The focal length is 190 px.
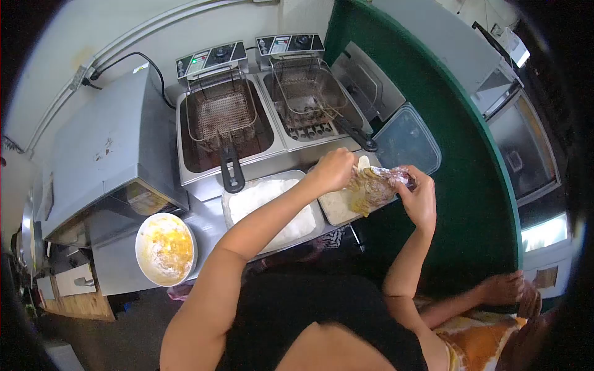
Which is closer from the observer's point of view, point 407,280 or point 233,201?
point 407,280

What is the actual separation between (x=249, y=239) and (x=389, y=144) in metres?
0.508

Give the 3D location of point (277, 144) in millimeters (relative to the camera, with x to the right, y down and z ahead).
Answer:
(-33, -112, 452)

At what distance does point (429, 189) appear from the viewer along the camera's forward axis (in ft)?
0.843

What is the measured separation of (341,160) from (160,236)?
538 mm

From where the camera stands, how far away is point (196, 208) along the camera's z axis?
0.524m

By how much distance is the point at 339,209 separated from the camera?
55.3 cm

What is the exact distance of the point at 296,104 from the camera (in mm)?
624

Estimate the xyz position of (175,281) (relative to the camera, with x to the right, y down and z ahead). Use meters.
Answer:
(-0.322, 0.253, 0.415)

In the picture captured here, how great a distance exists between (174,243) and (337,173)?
0.490 metres

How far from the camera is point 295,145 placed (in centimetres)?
45.8

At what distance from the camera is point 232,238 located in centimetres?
29.4

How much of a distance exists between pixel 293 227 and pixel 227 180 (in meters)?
0.290

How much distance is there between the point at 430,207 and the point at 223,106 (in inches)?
23.86

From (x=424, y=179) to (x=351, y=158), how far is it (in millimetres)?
138

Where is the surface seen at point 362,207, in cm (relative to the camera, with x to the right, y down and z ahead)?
(18.7, 4.3, 47.5)

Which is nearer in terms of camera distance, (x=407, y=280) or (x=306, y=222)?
(x=407, y=280)

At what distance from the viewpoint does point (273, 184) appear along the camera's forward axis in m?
0.556

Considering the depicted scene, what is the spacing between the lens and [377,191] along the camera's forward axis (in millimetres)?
392

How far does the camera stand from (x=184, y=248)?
47.3cm
